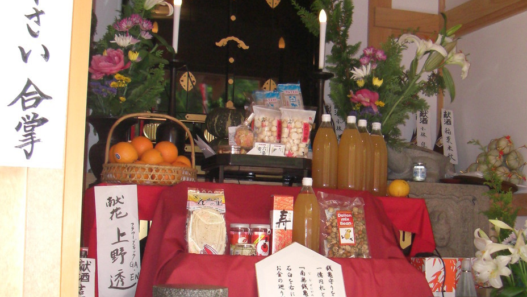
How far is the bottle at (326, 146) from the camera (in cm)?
333.0
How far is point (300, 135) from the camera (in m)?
3.440
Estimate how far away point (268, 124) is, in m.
3.450
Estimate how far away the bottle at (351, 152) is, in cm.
331.7
